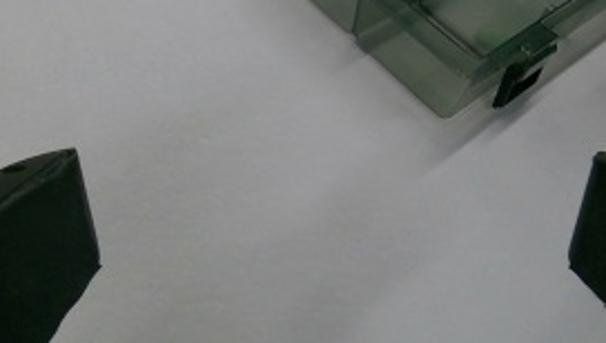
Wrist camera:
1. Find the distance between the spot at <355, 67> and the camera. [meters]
Estimated at 0.237 meters.
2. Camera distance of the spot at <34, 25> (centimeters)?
23.6 centimeters.
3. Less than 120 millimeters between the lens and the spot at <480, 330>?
no
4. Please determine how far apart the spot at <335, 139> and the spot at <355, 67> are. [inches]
~1.7 inches
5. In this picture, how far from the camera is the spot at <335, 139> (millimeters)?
The spot at <335, 139> sits about 214 millimeters away.
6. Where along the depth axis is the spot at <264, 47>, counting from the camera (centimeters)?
24.0 centimeters or so.
